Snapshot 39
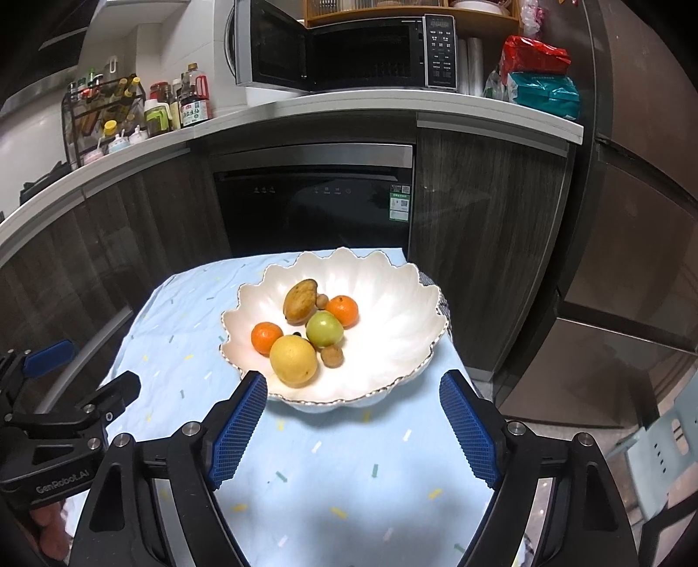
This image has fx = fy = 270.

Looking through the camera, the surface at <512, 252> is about 51.8 cm away.
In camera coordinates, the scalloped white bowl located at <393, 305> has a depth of 39.5 cm.
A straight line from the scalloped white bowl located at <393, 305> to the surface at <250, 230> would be 56.6 cm long.
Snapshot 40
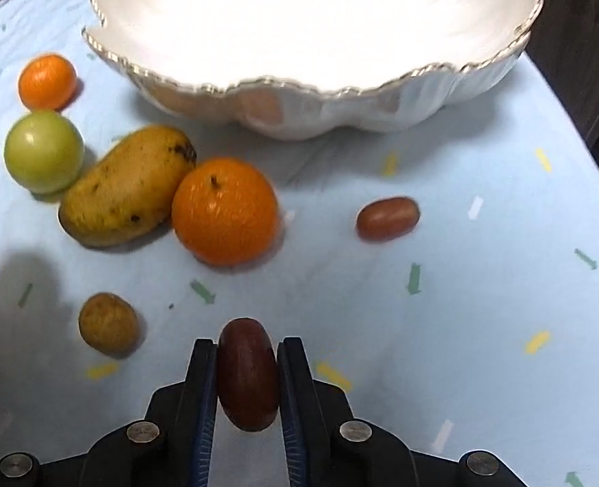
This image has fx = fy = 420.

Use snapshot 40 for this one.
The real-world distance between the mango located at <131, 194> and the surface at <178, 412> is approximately 12.4 cm.
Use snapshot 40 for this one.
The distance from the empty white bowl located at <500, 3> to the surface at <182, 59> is 21.6 cm.
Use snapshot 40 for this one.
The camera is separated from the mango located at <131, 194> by 17.8 cm.
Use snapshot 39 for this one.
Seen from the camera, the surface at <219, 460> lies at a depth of 6.2 cm.
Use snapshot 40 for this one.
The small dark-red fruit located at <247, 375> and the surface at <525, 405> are 12.2 cm apart.
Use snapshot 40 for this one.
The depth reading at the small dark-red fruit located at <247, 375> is 10.7 cm.
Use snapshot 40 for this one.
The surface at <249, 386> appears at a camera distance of 10.6 cm.
